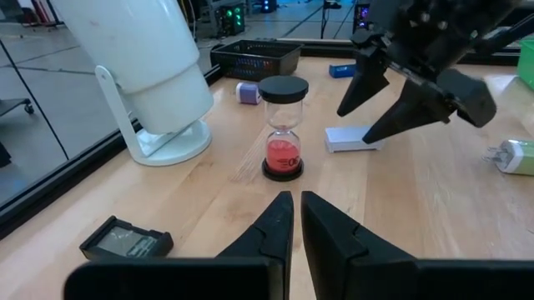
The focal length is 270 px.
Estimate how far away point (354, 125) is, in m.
0.37
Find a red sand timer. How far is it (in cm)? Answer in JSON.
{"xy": [282, 90], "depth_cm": 23.3}
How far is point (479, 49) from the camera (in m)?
0.54
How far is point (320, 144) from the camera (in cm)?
33.5
